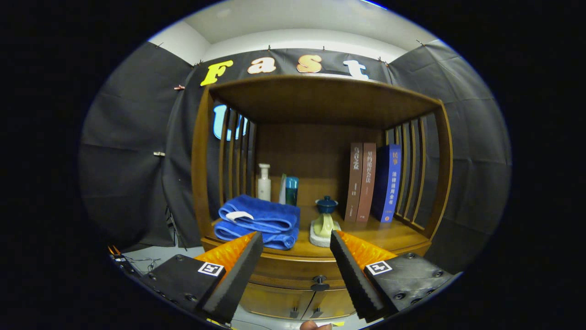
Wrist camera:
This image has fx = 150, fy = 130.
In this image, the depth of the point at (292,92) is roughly 28.7 centimeters.
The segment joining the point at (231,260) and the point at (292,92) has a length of 34.1 centimeters.
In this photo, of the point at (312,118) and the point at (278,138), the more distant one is the point at (278,138).
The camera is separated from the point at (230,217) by 27.0 centimeters.
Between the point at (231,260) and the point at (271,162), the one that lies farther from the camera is the point at (271,162).
